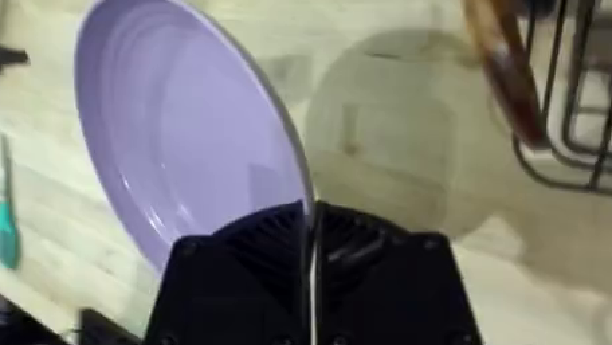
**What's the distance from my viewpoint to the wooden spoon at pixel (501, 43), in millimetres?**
144 mm

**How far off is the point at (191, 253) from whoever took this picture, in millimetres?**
147 mm

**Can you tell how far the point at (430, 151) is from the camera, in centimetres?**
40.4 cm

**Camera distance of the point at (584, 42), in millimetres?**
336 mm

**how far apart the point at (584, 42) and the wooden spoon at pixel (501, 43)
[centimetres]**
23.9 cm

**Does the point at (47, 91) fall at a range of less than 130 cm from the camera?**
yes

